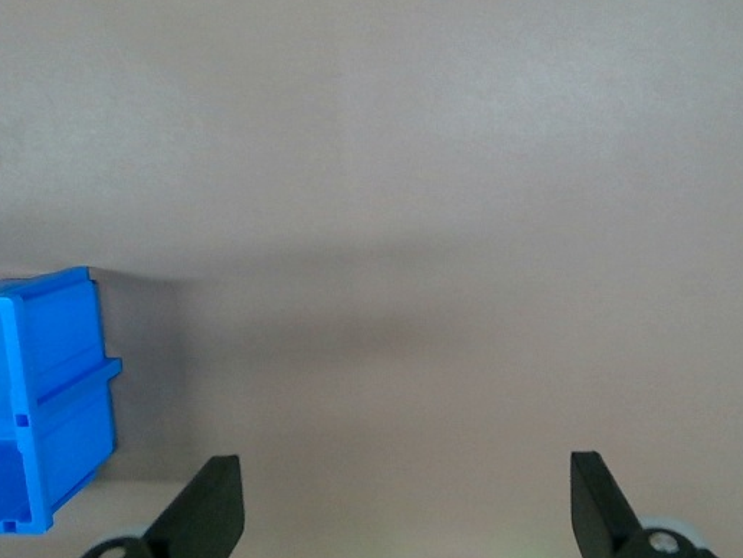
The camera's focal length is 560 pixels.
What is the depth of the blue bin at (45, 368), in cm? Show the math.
True size ≈ 26.2 cm
Edges: (50, 274), (50, 527)
Apparent size = 527 - 274 = 253 px
Distance from the camera = focal length × true size / apparent size = 560 × 26.2 / 253 = 58.0 cm
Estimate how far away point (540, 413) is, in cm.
68.2
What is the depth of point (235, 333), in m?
0.679
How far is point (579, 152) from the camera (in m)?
0.626
